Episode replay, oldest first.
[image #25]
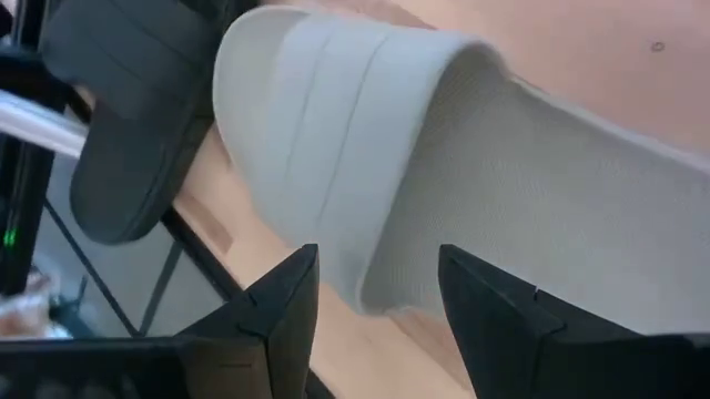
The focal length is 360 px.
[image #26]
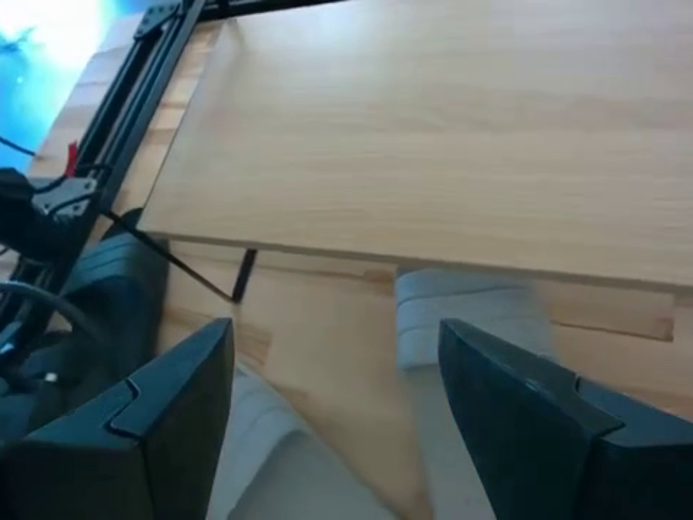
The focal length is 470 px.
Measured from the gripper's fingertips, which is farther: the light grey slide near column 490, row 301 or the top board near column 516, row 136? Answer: the light grey slide
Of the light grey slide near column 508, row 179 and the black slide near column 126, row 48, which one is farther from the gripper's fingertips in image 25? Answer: the black slide
